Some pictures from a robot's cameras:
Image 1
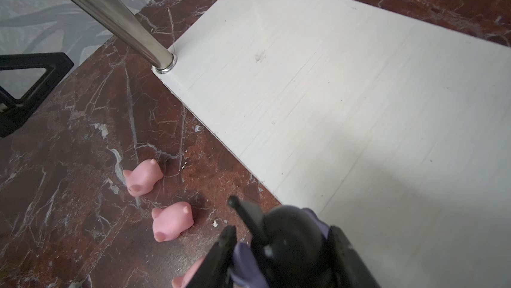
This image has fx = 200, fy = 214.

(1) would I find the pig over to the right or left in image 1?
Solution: left
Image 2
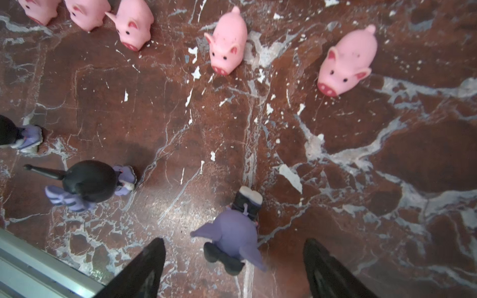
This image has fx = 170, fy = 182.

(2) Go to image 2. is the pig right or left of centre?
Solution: right
